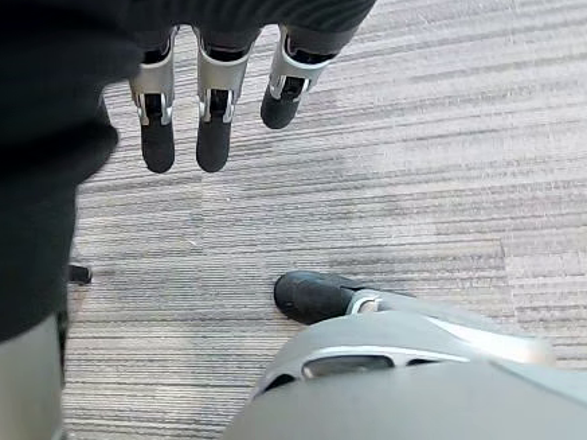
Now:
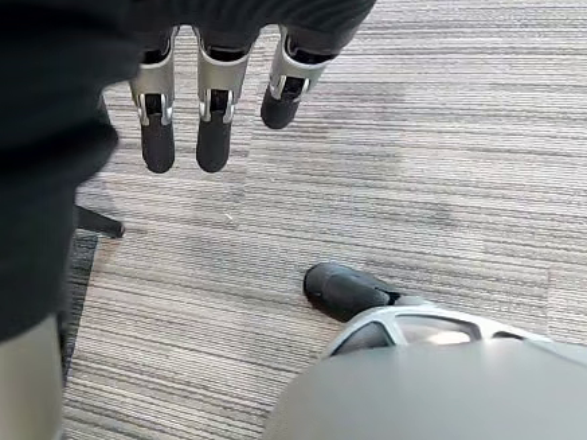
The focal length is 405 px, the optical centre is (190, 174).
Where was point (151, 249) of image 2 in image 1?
[120, 289]
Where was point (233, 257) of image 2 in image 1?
[202, 282]
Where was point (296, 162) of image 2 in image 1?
[247, 179]
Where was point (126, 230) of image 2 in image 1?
[94, 275]
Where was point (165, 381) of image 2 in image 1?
[156, 423]
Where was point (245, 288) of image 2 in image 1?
[219, 311]
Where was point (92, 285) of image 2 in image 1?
[67, 337]
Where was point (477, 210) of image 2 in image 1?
[422, 196]
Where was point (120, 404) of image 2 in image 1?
out of view
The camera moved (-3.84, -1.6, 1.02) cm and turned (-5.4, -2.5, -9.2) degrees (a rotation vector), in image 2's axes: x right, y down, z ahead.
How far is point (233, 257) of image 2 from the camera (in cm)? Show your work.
In image 1: (202, 282)
Lens distortion: small
With the camera's turn undone = (202, 282) rotated by (5.4, 2.5, 9.2) degrees = (205, 244)
Shift in x = 205 - 233 = -28 px
Pixels from centre = 205 - 190 = 15 px
Depth = (focal length × move right - pixels from centre × move ahead) / shift = (405 × (-3.84) - 15 × 1.02) / (-28) = (-1555.2 - 15.3) / (-28) = -1570.5 / (-28) = 56.1 cm
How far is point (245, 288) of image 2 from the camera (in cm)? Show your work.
In image 1: (219, 311)
Lens distortion: small
With the camera's turn undone = (219, 311) rotated by (5.4, 2.5, 9.2) degrees = (217, 274)
Shift in x = 217 - 245 = -28 px
Pixels from centre = 217 - 190 = 27 px
Depth = (focal length × move right - pixels from centre × move ahead) / shift = (405 × (-3.84) - 27 × 1.02) / (-28) = (-1555.2 - 27.54) / (-28) = -1582.74 / (-28) = 56.5 cm
